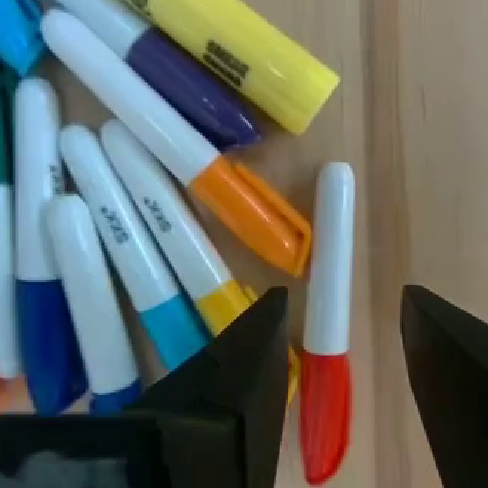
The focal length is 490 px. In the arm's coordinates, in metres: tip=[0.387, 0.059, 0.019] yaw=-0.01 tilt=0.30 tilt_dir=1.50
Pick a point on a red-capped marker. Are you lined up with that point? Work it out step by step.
Red-capped marker: at (327, 371)
Where the gripper would land: (348, 296)
Error right in the picture ≈ -0.006 m
Error up in the picture ≈ -0.020 m
Picture right, in the arm's axes = (cos(yaw), sin(yaw)) = (cos(-0.01), sin(-0.01)) = (1.000, -0.010)
Picture up, in the arm's axes = (-sin(yaw), cos(yaw)) = (0.010, 1.000)
Move = error right × picture right + error up × picture up = -0.006 × (1.000, -0.010) + (-0.020) × (0.010, 1.000) = (-0.006, -0.020) m
New position = tip + move = (0.387, 0.059) + (-0.006, -0.020) = (0.381, 0.039) m
Length of the move = √((-0.006)² + (-0.020)²) = 0.021 m
Lined up (within 0.02 m)? 0.021 ≥ 0.02, so no
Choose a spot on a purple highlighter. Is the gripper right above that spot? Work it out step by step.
Purple highlighter: at (198, 94)
Where the gripper would land: (348, 296)
Error right in the picture ≈ -0.039 m
Error up in the picture ≈ 0.053 m
Picture right, in the arm's axes = (cos(yaw), sin(yaw)) = (cos(-0.01), sin(-0.01)) = (1.000, -0.010)
Picture up, in the arm's axes = (-sin(yaw), cos(yaw)) = (0.010, 1.000)
Move = error right × picture right + error up × picture up = -0.039 × (1.000, -0.010) + 0.053 × (0.010, 1.000) = (-0.038, 0.053) m
New position = tip + move = (0.387, 0.059) + (-0.038, 0.053) = (0.349, 0.112) m
Length of the move = √((-0.038)² + 0.053²) = 0.065 m
Lined up (within 0.02 m)? 0.065 ≥ 0.02, so no
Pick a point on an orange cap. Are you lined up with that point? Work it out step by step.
Orange cap: at (254, 211)
Where the gripper would land: (348, 296)
Error right in the picture ≈ -0.024 m
Error up in the picture ≈ 0.024 m
Picture right, in the arm's axes = (cos(yaw), sin(yaw)) = (cos(-0.01), sin(-0.01)) = (1.000, -0.010)
Picture up, in the arm's axes = (-sin(yaw), cos(yaw)) = (0.010, 1.000)
Move = error right × picture right + error up × picture up = -0.024 × (1.000, -0.010) + 0.024 × (0.010, 1.000) = (-0.024, 0.024) m
New position = tip + move = (0.387, 0.059) + (-0.024, 0.024) = (0.363, 0.083) m
Length of the move = √((-0.024)² + 0.024²) = 0.034 m
Lined up (within 0.02 m)? 0.034 ≥ 0.02, so no
